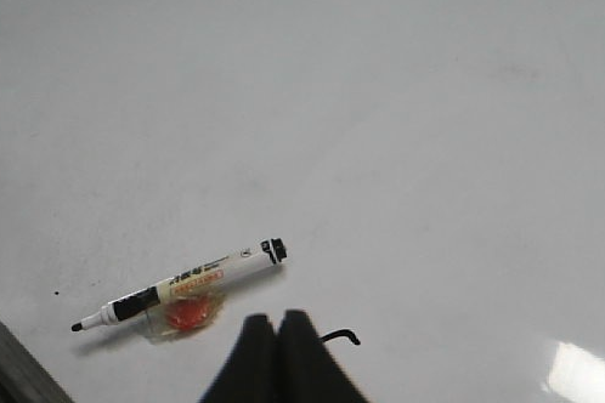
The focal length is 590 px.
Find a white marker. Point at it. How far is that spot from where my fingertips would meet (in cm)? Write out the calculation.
Where the fingertips would meet: at (281, 357), depth ≈ 11.7 cm
White marker: at (218, 274), depth ≈ 35.9 cm
Forward = object depth - fingertip depth = 35.9 - 11.7 = 24.2 cm
Right of the fingertips ≈ -3.7 cm
Down from the fingertips ≈ 1.6 cm
Distance = √(forward² + right² + down²) = √(24.2² + (-3.7)² + 1.6²) = 24.5 cm
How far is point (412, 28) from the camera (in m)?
0.476
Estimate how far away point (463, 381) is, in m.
0.293
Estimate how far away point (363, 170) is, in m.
0.399
